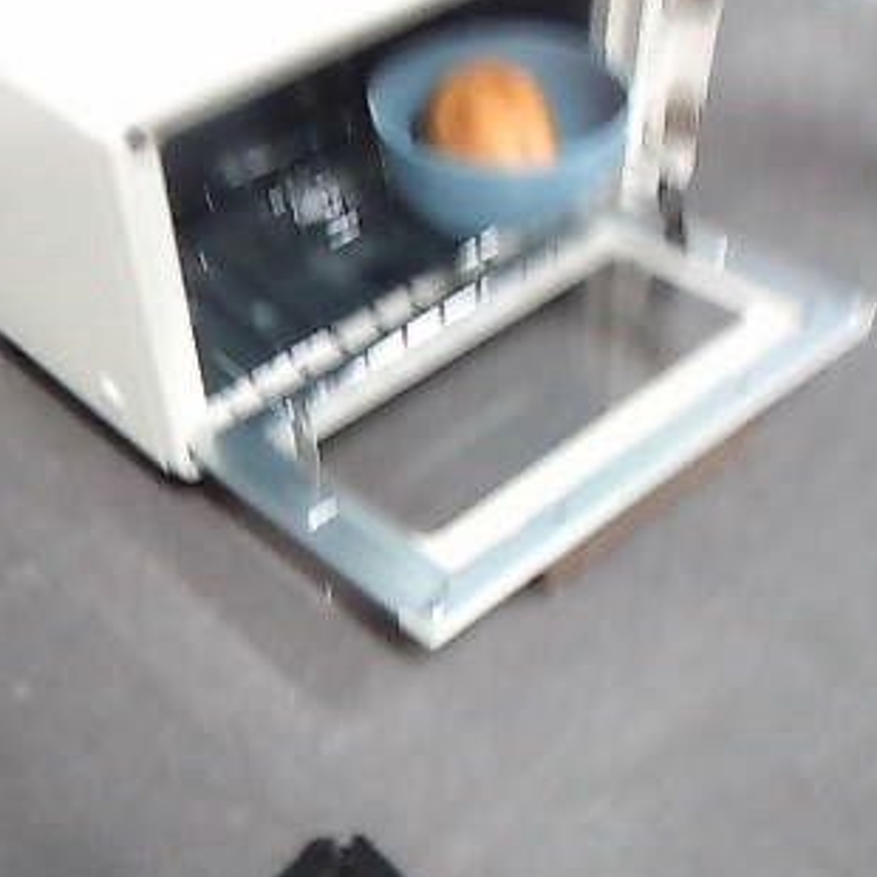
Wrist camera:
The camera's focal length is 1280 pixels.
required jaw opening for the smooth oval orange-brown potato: 0.06 m
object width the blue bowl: 0.12 m
